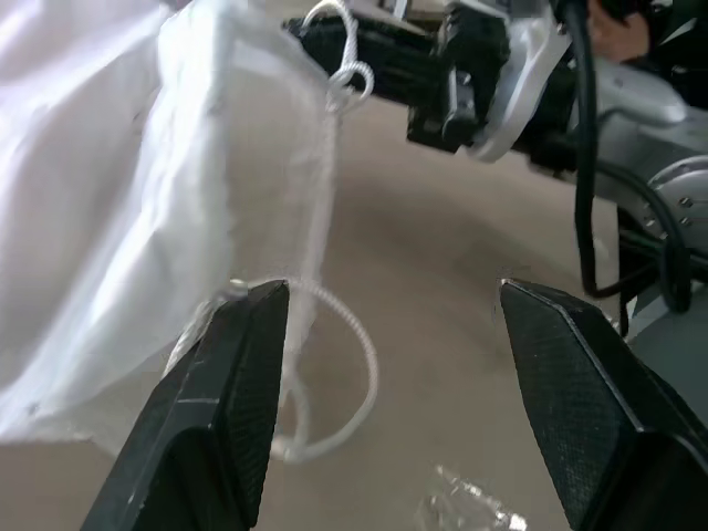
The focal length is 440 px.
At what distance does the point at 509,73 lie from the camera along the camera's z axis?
17.2 cm

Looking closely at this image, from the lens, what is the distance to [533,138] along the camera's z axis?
0.627 ft

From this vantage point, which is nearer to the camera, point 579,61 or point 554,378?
point 554,378

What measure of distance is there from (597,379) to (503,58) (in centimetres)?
14.5

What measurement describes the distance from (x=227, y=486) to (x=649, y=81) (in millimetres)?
229

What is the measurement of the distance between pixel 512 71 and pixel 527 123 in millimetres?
24

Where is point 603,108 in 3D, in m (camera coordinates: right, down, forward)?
(0.109, -0.068, 0.186)

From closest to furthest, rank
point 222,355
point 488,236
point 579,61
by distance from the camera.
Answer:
point 222,355
point 579,61
point 488,236

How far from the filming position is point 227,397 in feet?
0.200

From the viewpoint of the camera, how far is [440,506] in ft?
0.394

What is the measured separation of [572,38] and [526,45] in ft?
0.054

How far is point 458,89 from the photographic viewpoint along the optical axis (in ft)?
0.552

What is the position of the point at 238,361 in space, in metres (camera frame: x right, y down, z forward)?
(-0.017, 0.014, 0.065)

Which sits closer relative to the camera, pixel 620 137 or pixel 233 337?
pixel 233 337

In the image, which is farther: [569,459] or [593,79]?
[593,79]

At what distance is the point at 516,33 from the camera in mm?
170

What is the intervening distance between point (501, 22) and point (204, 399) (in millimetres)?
177

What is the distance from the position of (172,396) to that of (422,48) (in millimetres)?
164

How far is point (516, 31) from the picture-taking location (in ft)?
0.557

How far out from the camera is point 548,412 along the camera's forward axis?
77 mm

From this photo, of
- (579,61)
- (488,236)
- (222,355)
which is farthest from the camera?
(488,236)

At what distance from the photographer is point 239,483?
0.064 metres

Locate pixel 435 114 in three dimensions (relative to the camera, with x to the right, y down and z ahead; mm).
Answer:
(35, -64, 183)
